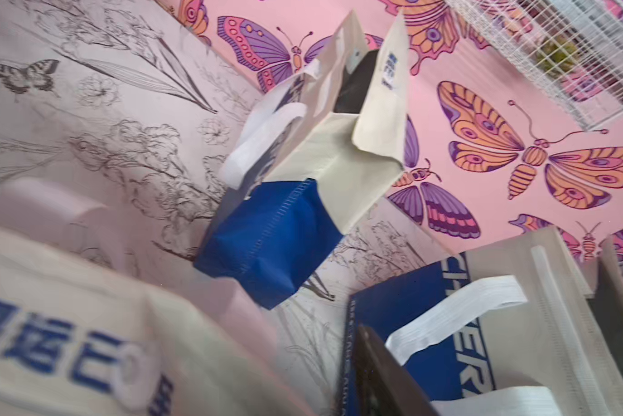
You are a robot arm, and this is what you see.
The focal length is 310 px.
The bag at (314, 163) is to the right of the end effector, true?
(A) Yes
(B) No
A
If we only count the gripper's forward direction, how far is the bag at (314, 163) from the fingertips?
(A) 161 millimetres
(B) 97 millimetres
A
